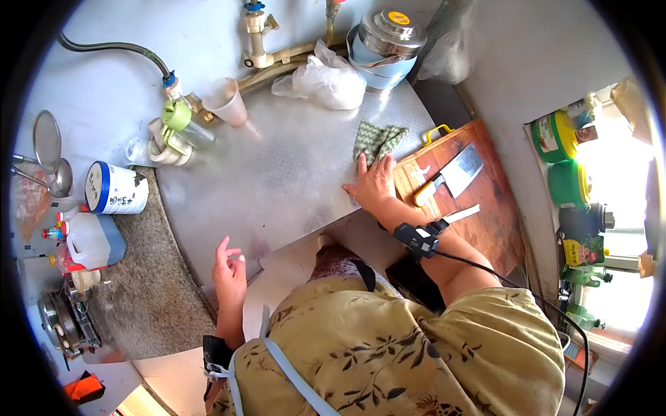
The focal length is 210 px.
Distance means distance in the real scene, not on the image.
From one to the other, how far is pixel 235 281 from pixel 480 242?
65.8cm

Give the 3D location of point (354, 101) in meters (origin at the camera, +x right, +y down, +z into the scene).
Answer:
(0.045, -0.264, 0.487)

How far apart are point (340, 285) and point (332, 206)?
192 mm

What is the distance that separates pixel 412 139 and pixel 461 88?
1.053 feet

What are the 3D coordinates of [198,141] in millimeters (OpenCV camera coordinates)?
(-375, -179, 470)

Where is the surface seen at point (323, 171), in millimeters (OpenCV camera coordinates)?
(-32, -84, 501)

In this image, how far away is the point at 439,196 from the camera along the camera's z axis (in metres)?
0.508

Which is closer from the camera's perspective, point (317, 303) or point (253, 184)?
point (317, 303)

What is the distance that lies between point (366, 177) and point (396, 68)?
0.942 feet

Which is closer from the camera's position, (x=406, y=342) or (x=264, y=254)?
(x=406, y=342)

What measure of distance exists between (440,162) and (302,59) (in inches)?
17.48

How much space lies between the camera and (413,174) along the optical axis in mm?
498

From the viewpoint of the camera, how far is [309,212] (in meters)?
0.496

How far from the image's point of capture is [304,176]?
0.496 meters

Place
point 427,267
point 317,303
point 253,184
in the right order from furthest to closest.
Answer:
1. point 253,184
2. point 427,267
3. point 317,303

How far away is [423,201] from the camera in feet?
1.594

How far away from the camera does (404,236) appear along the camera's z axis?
1.042ft

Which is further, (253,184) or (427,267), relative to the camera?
(253,184)

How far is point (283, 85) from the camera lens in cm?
47.5

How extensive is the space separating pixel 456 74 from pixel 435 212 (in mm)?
391

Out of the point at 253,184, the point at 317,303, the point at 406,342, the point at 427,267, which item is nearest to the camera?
the point at 406,342

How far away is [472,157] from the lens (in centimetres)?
52.2

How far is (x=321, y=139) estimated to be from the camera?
50.5 centimetres
